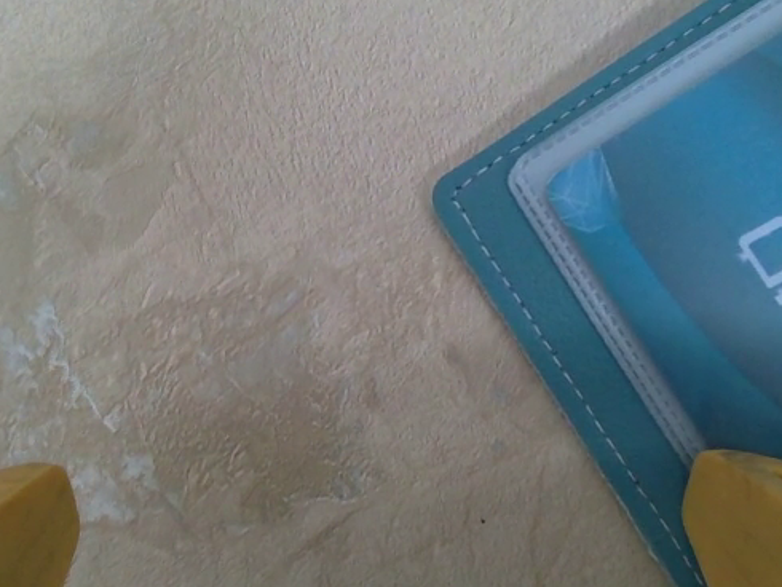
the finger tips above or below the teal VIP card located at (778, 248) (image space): Below.
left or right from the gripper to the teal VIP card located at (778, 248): Right.
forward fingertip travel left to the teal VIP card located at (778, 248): 1.3 centimeters.
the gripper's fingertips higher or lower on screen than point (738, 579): Higher.
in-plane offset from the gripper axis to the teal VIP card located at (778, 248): 5.9 centimeters to the right, 3.4 centimeters up.
